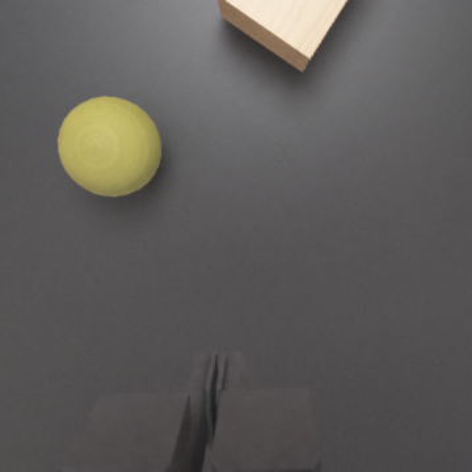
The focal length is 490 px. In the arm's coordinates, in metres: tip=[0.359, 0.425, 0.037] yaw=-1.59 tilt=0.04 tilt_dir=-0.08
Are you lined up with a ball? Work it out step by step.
Ball: pixel (109, 146)
Spot straight below the gripper: (241, 255)
Gap right in the picture ≈ -0.049 m
Gap up in the picture ≈ 0.055 m
Picture right, in the arm's axes = (cos(yaw), sin(yaw)) = (cos(-1.59), sin(-1.59)) = (-0.019, -1.000)
Picture up, in the arm's axes = (-sin(yaw), cos(yaw)) = (1.000, -0.019)
Move = gap right · picture right + gap up · picture up = -0.049 · (-0.019, -1.000) + 0.055 · (1.000, -0.019) = (0.056, 0.048) m
Goal = tip + move = (0.359, 0.425) + (0.056, 0.048) = (0.415, 0.473) m
Length of the move = √(0.056² + 0.048²) = 0.074 m
Lined up (within 0.02 m)? 0.074 ≥ 0.02, so no
